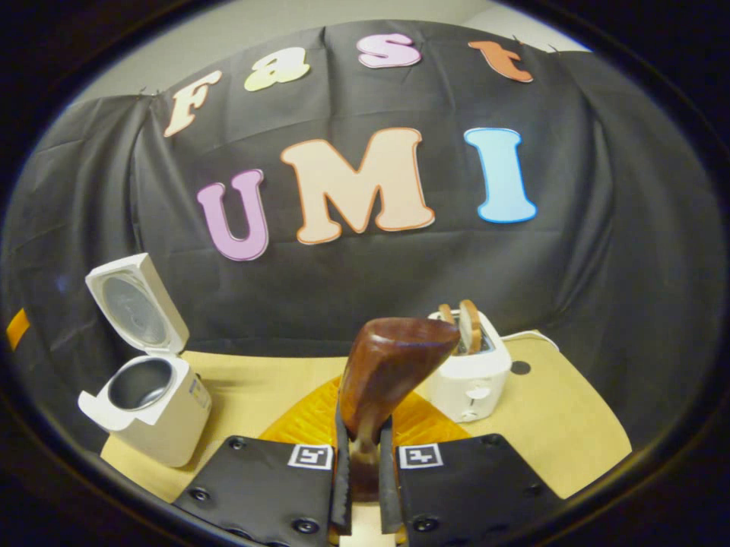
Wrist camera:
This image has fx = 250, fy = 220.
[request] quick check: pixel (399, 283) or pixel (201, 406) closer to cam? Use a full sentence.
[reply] For pixel (399, 283) versus pixel (201, 406), closer to the camera is pixel (201, 406).
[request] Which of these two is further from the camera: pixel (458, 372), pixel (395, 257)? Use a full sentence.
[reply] Of pixel (458, 372) and pixel (395, 257), the one sitting further away is pixel (395, 257).
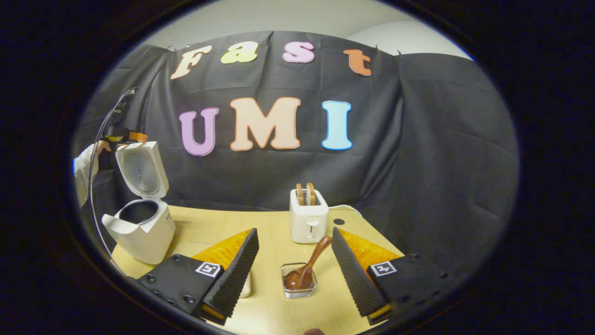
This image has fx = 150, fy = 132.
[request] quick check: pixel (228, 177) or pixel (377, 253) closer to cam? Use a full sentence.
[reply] For pixel (228, 177) versus pixel (377, 253), closer to the camera is pixel (377, 253).
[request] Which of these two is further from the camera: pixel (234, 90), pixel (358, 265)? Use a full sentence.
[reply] Of pixel (234, 90) and pixel (358, 265), the one sitting further away is pixel (234, 90).
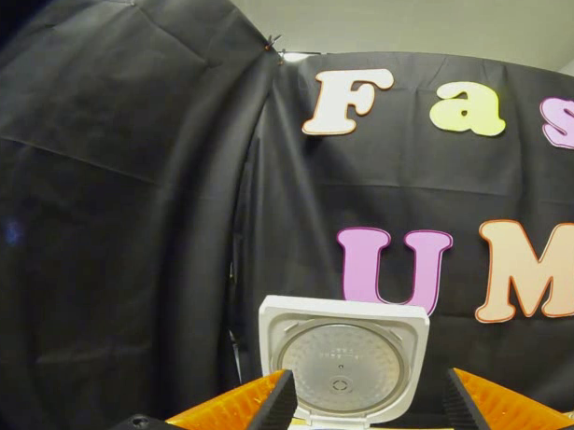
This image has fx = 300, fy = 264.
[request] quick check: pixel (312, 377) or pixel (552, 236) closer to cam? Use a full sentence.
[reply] For pixel (312, 377) versus pixel (552, 236), closer to the camera is pixel (312, 377).
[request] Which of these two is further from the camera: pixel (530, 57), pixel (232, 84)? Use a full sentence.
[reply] Of pixel (530, 57) and pixel (232, 84), the one sitting further away is pixel (530, 57).
